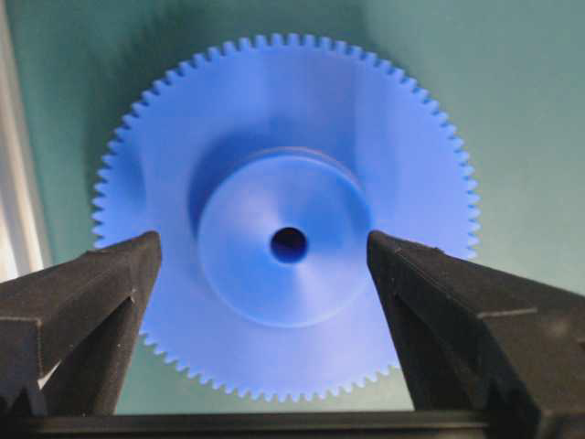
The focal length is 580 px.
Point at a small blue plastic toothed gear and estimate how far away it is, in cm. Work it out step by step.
Location: (285, 219)
Edges: (177, 366), (381, 60)
Size in pixels = √((381 - 177)² + (366 - 60)²) = 368 px
Real size ≈ 12.5 cm
Distance from the camera = focal length × real size / size in pixels = 580 × 12.5 / 368 = 19.7 cm
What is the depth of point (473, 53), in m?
0.187
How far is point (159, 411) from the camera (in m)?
0.225
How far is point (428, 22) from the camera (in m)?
0.184
